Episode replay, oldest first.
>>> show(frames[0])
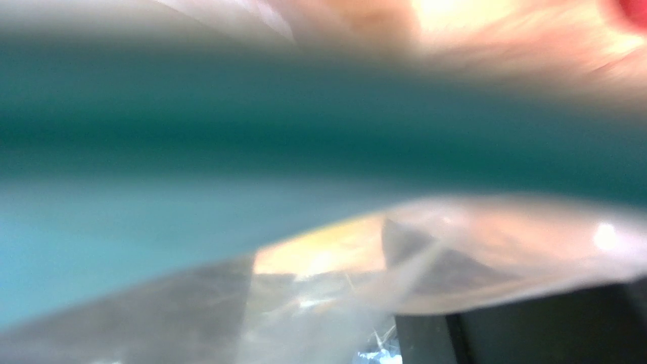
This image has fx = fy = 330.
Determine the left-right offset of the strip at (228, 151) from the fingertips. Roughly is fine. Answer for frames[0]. 2 inches to the left
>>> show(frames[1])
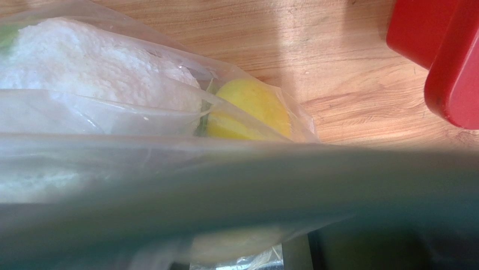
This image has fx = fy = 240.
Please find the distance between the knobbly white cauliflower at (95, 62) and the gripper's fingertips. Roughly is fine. 4 inches
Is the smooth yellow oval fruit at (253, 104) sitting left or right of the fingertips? right
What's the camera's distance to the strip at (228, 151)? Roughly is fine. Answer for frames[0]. 8 inches
